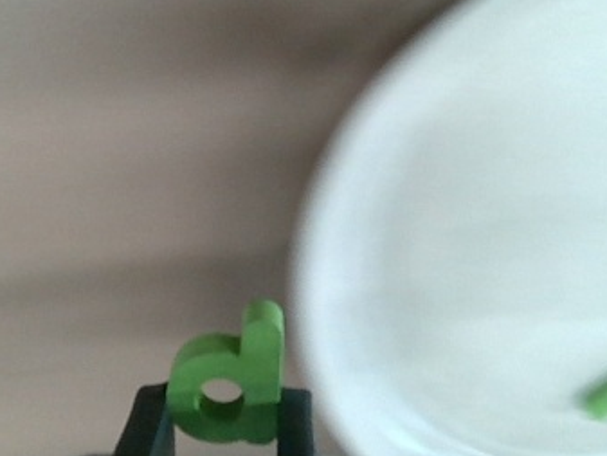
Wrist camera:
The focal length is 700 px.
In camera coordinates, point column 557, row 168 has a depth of 20.5 cm.
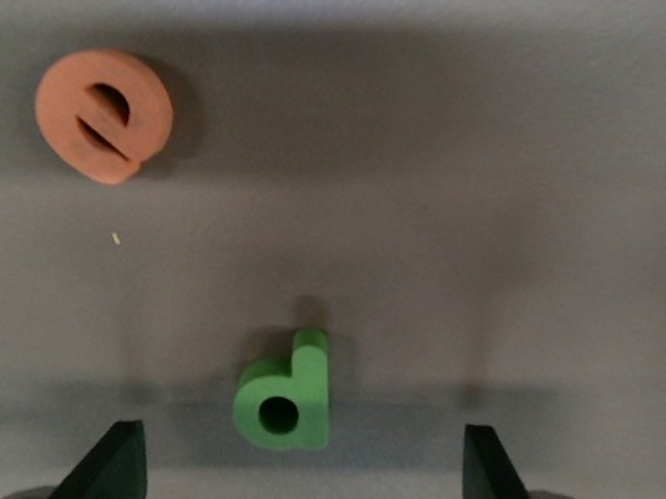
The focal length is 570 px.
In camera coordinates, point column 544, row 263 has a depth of 13.4 cm.
